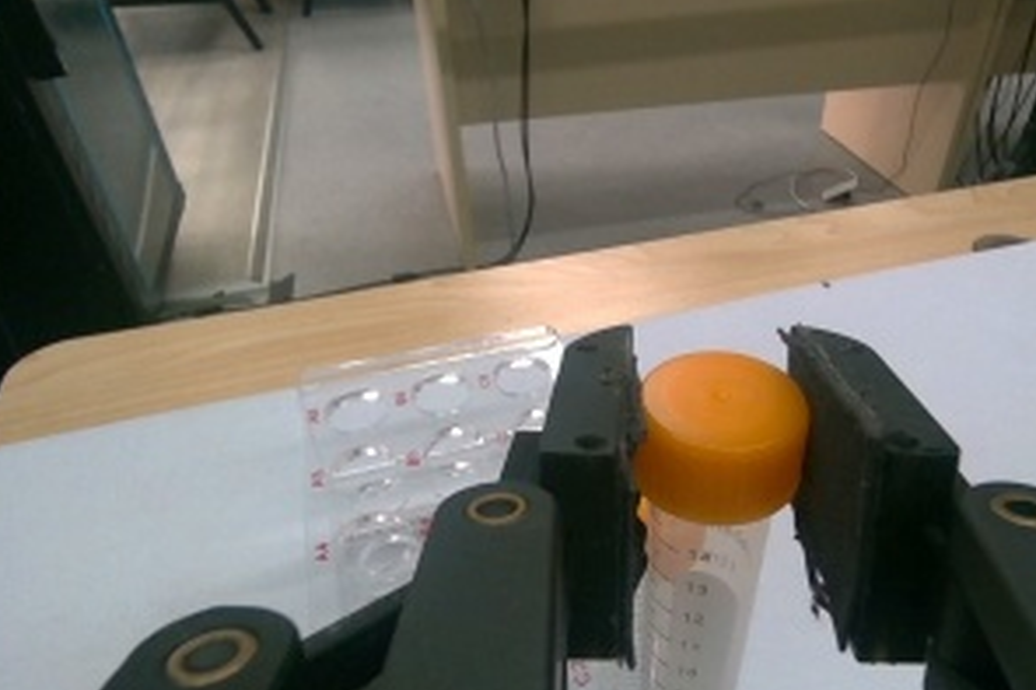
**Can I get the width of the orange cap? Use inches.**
0.8 in

